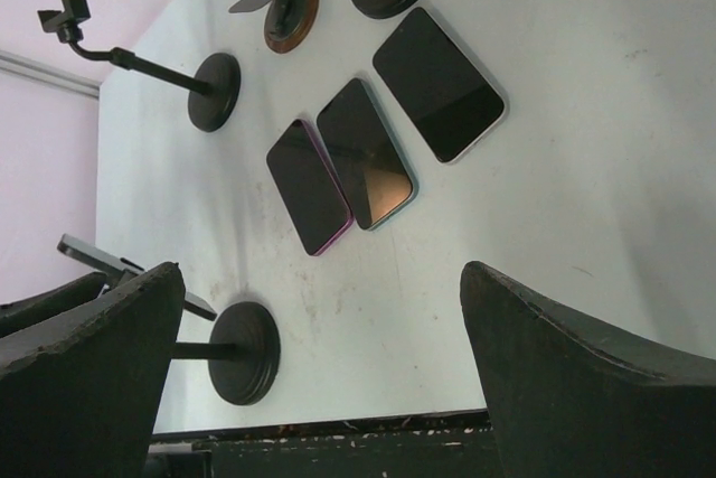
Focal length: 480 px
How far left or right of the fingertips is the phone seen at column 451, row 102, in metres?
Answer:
Right 0.109 metres
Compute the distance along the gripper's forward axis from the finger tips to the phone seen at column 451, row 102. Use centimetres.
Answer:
Roughly 24.4 centimetres
